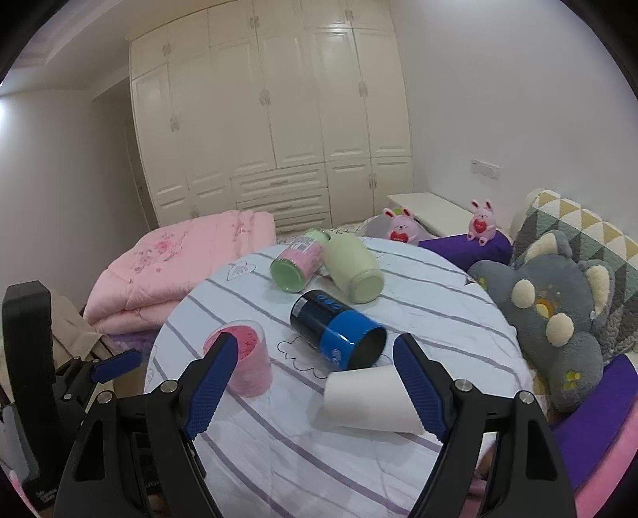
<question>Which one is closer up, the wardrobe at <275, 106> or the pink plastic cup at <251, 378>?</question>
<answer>The pink plastic cup</answer>
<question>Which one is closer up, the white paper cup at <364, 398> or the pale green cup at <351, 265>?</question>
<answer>The white paper cup</answer>
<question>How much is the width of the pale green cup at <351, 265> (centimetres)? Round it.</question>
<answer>7 centimetres</answer>
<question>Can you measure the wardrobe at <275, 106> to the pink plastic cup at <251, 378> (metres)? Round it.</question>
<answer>1.98 metres</answer>
